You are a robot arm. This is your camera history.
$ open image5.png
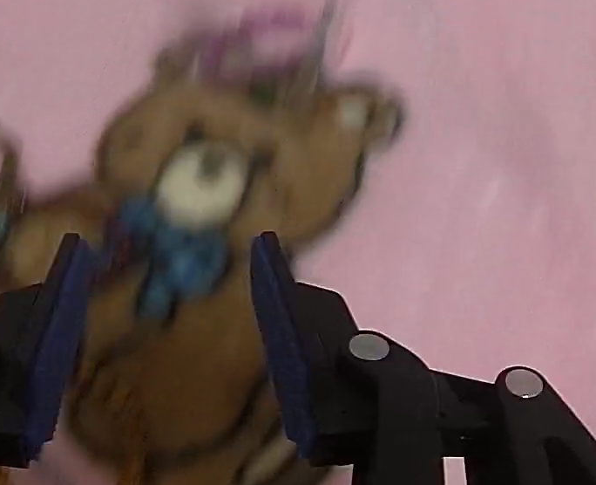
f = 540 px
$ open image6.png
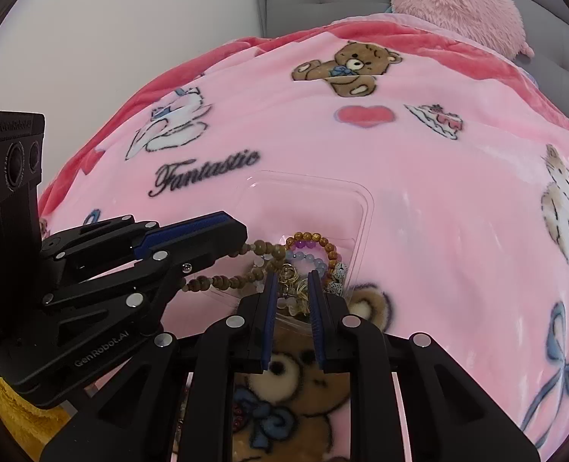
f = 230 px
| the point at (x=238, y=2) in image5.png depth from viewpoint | 0.29 m |
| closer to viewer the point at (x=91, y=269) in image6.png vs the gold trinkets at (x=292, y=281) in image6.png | the point at (x=91, y=269) in image6.png |
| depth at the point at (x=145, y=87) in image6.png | 0.49 m |
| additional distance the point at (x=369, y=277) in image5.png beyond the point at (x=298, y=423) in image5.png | 0.14 m |
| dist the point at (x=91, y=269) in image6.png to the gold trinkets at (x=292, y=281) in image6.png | 0.14 m |
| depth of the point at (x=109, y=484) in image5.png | 0.17 m |
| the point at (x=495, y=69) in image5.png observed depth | 0.27 m |
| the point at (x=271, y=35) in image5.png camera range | 0.28 m |
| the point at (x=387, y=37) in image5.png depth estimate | 0.28 m |
